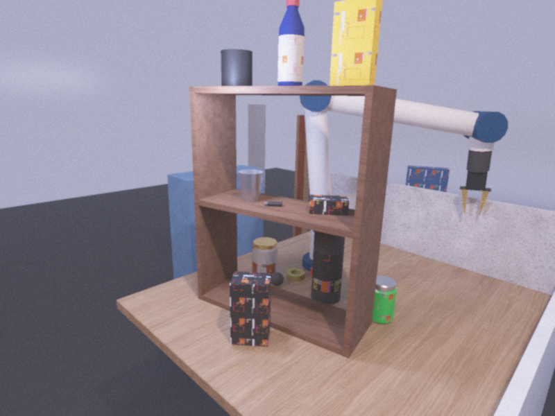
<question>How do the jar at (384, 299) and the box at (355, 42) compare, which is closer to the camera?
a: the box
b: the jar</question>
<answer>a</answer>
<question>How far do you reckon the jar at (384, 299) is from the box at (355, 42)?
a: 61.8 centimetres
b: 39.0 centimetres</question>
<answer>a</answer>
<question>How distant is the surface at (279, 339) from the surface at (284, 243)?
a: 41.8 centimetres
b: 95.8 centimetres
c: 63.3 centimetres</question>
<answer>c</answer>
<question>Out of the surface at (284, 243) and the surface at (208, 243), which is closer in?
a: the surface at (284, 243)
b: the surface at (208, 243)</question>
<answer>b</answer>
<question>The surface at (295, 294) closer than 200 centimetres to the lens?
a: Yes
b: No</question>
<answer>a</answer>
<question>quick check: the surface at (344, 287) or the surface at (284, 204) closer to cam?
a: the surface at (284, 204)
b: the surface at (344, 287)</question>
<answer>a</answer>
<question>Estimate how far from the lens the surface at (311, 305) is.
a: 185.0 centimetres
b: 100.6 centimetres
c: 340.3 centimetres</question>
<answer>b</answer>
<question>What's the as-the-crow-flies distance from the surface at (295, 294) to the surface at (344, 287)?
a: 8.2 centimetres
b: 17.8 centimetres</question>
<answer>b</answer>
